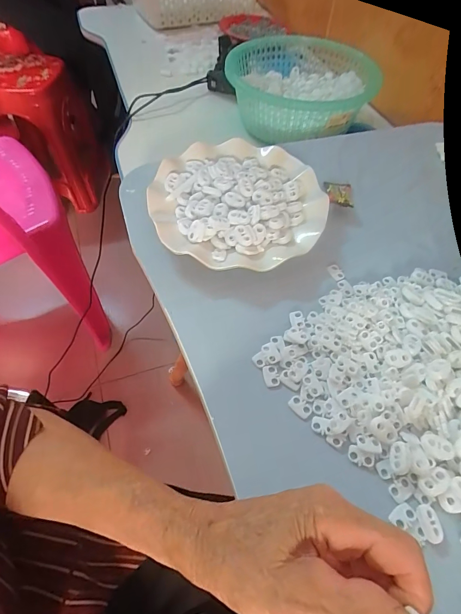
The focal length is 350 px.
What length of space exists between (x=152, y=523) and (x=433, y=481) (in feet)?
0.62

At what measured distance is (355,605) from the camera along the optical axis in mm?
157

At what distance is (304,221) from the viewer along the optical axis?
36.1 centimetres

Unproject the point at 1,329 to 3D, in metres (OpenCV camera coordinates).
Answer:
(-0.797, 0.079, 1.226)

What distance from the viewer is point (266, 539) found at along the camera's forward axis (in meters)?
0.18

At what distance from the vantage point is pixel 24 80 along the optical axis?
1166mm

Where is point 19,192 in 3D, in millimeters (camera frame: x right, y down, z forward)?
(-529, -288, 885)

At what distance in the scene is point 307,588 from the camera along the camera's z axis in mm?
160

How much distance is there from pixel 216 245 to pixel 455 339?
8.87 inches

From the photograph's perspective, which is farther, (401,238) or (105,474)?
(401,238)

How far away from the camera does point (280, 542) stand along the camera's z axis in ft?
0.57

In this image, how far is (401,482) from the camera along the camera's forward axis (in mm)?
249

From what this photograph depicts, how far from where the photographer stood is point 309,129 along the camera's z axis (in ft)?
1.68

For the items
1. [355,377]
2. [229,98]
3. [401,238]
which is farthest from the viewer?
[229,98]

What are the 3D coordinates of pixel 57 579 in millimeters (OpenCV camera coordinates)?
(-153, 241, 311)

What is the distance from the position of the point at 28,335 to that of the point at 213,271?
116.8 centimetres

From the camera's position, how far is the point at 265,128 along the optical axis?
0.53 m

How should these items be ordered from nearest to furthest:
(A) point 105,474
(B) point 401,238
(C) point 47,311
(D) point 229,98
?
(A) point 105,474, (B) point 401,238, (D) point 229,98, (C) point 47,311

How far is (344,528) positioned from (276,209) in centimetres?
26.9

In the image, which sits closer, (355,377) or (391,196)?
(355,377)

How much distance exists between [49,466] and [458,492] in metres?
0.28

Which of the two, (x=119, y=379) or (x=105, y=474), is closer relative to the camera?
(x=105, y=474)

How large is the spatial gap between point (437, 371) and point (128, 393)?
927 mm
